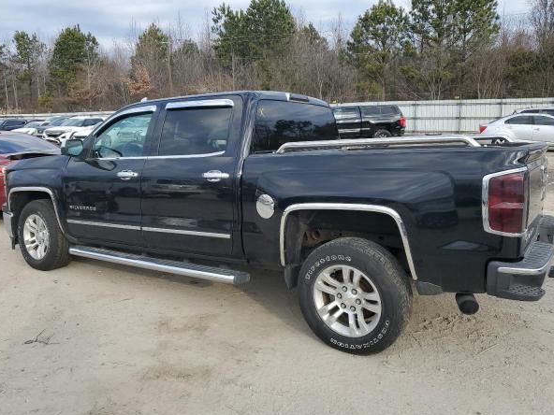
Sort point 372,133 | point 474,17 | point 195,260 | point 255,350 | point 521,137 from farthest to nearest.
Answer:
point 474,17 > point 372,133 > point 521,137 > point 195,260 > point 255,350

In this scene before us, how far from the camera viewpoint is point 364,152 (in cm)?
347

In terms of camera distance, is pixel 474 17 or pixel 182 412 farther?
pixel 474 17

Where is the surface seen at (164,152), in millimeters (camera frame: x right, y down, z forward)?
(-1029, -500, 4575)

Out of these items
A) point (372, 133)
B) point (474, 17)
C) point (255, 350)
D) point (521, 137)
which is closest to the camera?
point (255, 350)

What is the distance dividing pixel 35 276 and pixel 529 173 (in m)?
5.10

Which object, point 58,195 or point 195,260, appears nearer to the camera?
point 195,260

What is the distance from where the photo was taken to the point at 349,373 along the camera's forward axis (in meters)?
3.41

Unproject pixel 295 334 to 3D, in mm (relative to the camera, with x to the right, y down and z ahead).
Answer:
(146, 1017, 4035)

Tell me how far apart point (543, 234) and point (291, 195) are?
1924 mm

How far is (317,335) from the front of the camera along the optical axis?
12.4ft

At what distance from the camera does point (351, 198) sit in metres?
3.45

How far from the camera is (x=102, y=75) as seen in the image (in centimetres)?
5883

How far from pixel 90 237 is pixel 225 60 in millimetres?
48326

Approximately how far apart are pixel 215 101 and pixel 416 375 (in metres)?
2.72

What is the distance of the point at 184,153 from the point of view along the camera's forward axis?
444 centimetres

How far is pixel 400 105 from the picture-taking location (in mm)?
30621

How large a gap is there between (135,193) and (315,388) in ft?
8.17

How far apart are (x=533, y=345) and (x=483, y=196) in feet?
4.67

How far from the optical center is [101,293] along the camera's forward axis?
16.7 ft

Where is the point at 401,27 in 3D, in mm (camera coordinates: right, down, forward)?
(10334, -14905, 41316)

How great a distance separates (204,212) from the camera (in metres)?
4.22

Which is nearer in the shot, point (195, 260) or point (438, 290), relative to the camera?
point (438, 290)
